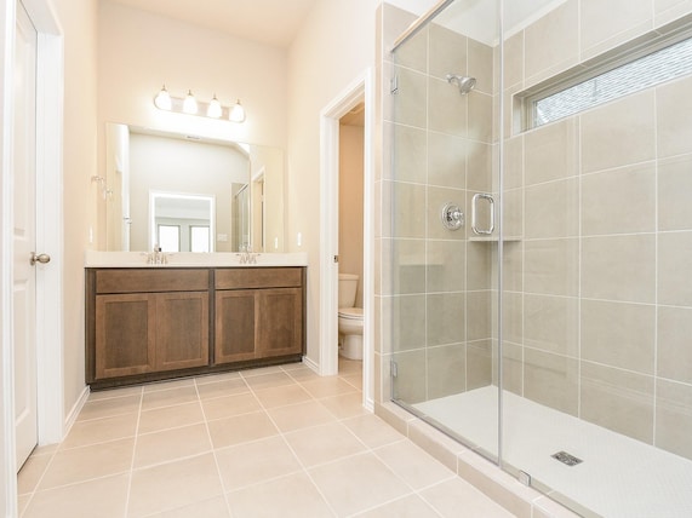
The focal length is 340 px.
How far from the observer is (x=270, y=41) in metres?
3.12

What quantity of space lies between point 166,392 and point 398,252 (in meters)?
1.75

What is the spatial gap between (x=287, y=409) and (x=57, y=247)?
143 cm

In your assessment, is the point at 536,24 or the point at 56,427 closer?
the point at 56,427

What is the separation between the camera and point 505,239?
1963 millimetres

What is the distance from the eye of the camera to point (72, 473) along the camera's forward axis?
134 cm

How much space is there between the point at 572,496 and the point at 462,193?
1.40 m

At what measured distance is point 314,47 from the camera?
2687 millimetres

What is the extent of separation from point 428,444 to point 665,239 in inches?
55.6

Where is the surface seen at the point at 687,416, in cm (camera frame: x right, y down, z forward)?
(145, 67, 150)

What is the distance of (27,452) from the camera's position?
140 cm

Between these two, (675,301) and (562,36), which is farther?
(562,36)

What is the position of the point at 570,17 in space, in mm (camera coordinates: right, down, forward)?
(1233, -1332, 1919)

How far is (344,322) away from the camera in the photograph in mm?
2870

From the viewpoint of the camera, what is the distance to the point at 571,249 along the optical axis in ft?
6.16

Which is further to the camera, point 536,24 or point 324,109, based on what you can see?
point 324,109

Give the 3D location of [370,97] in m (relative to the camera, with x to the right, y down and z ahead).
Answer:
(0.14, -0.96, 2.02)

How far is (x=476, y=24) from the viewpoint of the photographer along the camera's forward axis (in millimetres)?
1798

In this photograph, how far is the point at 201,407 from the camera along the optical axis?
6.50 ft

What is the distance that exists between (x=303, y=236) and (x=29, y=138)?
1780 mm

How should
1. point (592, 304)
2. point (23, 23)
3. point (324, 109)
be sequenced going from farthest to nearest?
point (324, 109), point (592, 304), point (23, 23)

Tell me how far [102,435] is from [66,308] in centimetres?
66

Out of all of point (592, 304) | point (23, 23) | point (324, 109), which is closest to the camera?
point (23, 23)
